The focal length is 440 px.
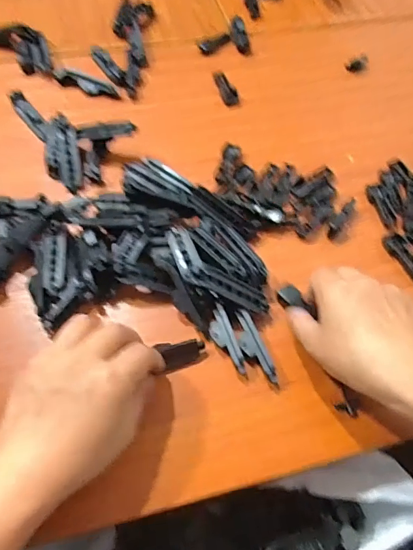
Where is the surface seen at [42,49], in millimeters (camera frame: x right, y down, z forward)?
(-192, -263, 512)

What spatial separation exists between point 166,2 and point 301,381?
1.772 ft

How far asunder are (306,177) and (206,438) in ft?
0.887

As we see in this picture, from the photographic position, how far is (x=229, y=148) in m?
0.456

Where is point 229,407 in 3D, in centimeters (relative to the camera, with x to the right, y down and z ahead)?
(1.7, 10.0, 32.9)

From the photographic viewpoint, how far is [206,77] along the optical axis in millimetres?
520

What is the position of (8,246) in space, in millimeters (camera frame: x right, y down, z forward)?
(-167, -24, 370)

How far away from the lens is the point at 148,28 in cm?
57.1

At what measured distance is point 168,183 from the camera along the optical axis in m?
0.413

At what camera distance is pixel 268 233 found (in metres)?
0.408

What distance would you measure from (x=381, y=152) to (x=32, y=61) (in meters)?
0.409

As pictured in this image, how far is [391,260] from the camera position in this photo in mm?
406

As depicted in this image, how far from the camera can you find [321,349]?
305mm

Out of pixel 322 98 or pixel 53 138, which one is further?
pixel 322 98

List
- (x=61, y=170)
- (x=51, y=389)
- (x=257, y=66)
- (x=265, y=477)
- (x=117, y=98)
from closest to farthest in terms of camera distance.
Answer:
(x=51, y=389), (x=265, y=477), (x=61, y=170), (x=117, y=98), (x=257, y=66)

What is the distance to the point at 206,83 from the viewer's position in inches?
20.27

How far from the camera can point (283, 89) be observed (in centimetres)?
52.5

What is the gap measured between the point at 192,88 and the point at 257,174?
14.9 centimetres

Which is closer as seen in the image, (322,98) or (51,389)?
(51,389)

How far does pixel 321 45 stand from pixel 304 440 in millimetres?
505

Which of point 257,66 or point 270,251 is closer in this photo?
point 270,251

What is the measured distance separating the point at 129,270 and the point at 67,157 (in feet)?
0.484

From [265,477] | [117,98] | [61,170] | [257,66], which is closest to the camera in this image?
[265,477]
